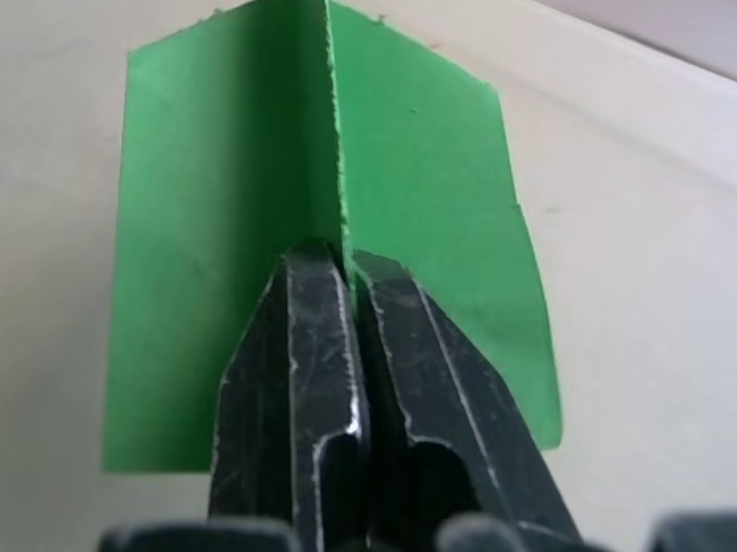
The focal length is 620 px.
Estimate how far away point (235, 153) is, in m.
0.12
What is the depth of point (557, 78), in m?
0.23
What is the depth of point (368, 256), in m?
0.09
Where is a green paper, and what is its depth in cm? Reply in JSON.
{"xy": [248, 163], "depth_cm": 11.8}
